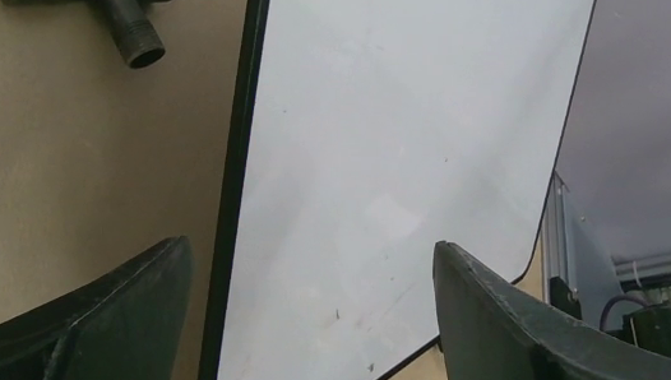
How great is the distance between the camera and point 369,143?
0.782 ft

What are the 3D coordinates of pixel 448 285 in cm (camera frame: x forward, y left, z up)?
(12.6, -2.6, -2.2)

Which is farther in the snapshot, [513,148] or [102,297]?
[513,148]

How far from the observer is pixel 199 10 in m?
0.331

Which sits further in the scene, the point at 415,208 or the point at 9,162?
the point at 415,208

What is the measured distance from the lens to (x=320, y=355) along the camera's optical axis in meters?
0.254

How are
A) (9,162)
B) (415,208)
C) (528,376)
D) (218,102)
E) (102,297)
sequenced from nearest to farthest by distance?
(528,376) → (102,297) → (9,162) → (415,208) → (218,102)

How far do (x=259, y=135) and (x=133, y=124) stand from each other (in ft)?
0.392

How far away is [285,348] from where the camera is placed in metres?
0.229

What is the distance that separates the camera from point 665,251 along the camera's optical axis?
876 millimetres

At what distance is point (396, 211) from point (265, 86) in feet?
0.395

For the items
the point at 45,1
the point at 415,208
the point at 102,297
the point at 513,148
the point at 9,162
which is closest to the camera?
the point at 102,297

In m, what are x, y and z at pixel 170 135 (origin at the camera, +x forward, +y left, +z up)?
(0.289, 0.087, 0.029)

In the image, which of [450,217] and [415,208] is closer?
[415,208]

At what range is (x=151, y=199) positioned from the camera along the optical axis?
26.9cm

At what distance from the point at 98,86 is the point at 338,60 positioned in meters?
0.130

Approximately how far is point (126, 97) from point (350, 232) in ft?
0.434

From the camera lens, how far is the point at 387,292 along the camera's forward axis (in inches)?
11.59

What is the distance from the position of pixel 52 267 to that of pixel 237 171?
103 mm

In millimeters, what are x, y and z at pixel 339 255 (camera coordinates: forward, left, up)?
(245, -2, -29)

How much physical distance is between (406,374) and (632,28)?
1.601 feet

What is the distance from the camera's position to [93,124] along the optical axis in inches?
10.06

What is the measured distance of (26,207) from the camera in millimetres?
222
